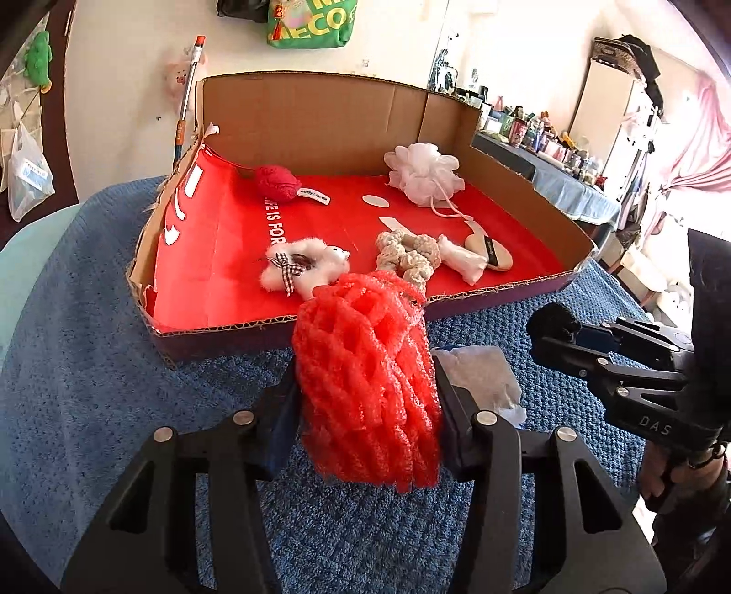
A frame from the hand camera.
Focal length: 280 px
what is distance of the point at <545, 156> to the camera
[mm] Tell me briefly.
1105 mm from the camera.
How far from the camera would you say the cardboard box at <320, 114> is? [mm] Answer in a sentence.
It's about 285 mm away.
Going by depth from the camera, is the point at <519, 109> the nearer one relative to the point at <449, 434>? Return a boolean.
false
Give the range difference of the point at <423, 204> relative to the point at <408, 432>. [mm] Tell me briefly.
by 246 mm
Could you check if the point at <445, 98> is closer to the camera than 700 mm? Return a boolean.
true
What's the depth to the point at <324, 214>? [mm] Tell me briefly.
About 266 mm.
